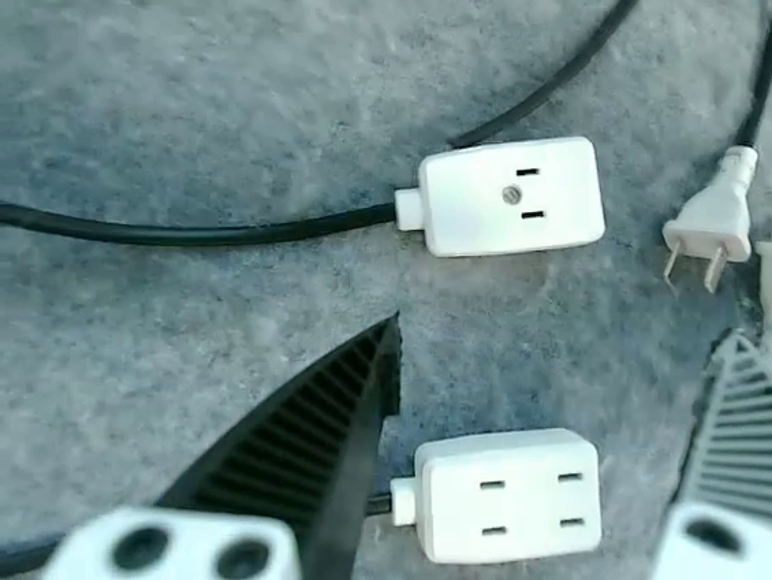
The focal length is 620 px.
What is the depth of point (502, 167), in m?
0.179
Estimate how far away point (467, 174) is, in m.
0.178
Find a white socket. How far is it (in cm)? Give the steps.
Pixel: (499, 497)
Opposite edges: (392, 505), (599, 490)
Apparent span = sqrt((599 - 392)**2 + (505 - 490)**2) = 208 px
Actual span ~ 5.6 cm
Distance from the camera = focal length * actual span / apparent span = 620 * 5.6 / 208 = 16.7 cm
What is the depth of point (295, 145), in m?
0.210
